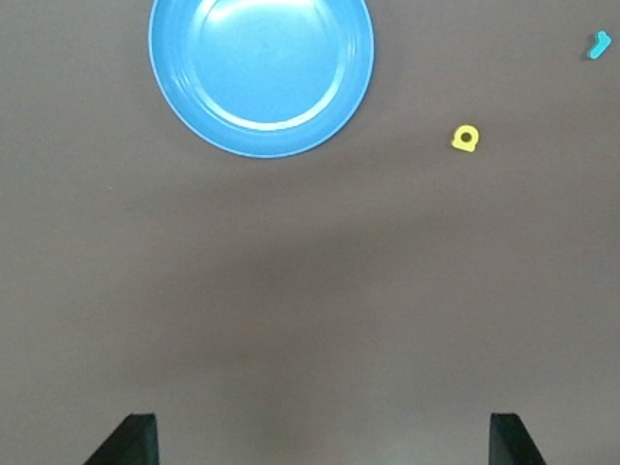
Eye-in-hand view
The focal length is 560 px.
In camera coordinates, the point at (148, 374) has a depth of 628 millimeters.
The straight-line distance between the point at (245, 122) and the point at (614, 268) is 434 millimeters.
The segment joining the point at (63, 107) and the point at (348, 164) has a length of 271 millimeters.
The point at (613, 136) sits 554 millimeters from the camera.
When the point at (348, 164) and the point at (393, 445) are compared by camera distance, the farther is the point at (393, 445).
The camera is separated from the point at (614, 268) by 603 millimeters.
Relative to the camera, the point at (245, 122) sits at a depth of 535 millimeters.
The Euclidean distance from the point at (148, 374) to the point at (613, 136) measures 555 millimeters.
